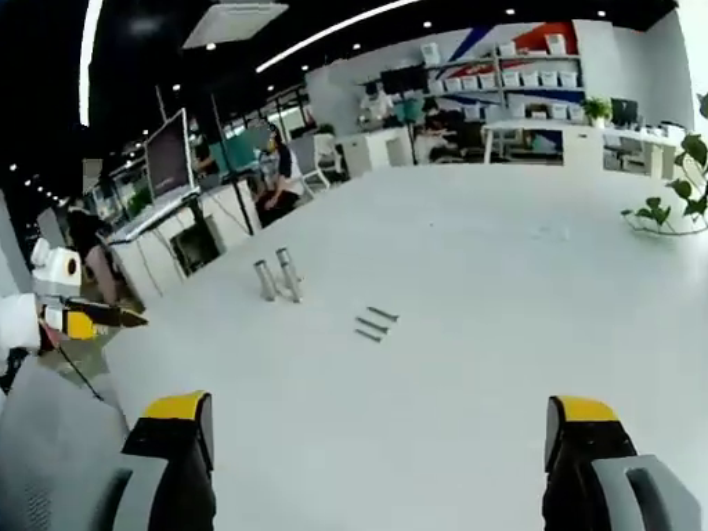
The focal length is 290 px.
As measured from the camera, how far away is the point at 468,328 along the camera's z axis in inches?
10.93

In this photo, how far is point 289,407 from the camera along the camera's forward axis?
252 mm

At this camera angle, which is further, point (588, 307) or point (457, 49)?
point (457, 49)

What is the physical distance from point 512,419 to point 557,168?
0.736 meters

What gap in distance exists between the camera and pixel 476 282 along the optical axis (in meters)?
0.337

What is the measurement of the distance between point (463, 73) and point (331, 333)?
382.5cm

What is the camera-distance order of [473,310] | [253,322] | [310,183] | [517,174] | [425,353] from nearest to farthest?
[425,353] < [473,310] < [253,322] < [517,174] < [310,183]

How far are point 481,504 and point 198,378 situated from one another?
337 millimetres

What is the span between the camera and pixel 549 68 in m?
2.203

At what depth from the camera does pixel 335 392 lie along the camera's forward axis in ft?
0.842

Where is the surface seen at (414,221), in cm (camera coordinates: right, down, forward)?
(11.3, -8.2, 54.4)

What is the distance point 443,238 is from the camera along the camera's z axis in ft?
1.491

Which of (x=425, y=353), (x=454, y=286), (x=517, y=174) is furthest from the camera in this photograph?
(x=517, y=174)

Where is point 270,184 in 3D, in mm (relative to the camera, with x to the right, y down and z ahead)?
(-700, -675, 2333)

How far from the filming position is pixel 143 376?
343 millimetres

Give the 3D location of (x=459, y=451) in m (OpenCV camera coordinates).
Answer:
(0.075, 0.135, 0.173)

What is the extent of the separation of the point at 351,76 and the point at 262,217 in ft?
10.082

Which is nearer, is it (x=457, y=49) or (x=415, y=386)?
(x=415, y=386)

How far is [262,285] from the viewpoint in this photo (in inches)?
19.29

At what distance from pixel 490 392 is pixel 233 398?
10.05 inches

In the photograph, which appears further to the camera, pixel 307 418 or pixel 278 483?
pixel 307 418

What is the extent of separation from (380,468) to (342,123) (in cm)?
485.0

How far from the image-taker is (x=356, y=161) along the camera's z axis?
341.8 centimetres
